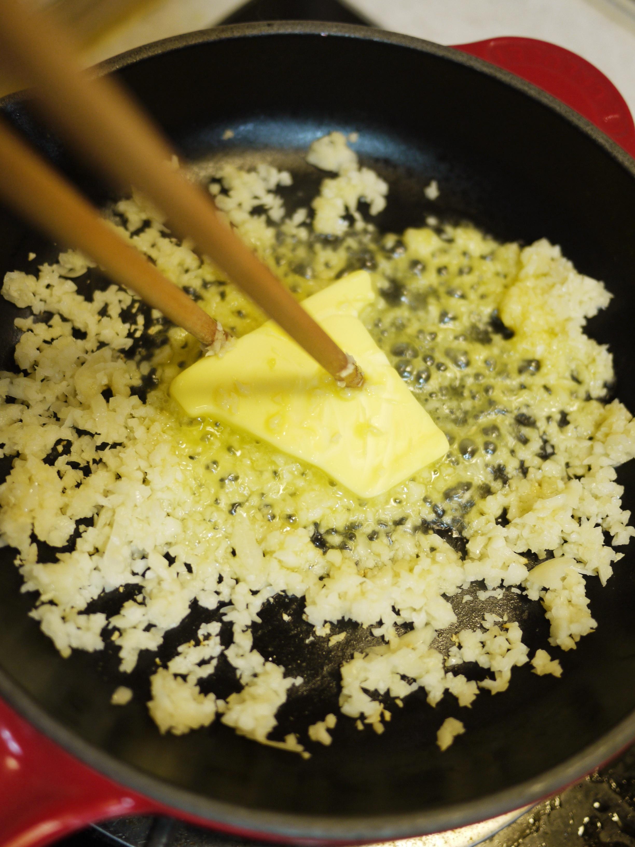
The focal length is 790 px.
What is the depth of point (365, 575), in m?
0.180
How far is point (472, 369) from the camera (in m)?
0.201
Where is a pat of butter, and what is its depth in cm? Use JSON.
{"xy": [315, 400], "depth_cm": 18.4}
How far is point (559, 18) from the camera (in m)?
0.240
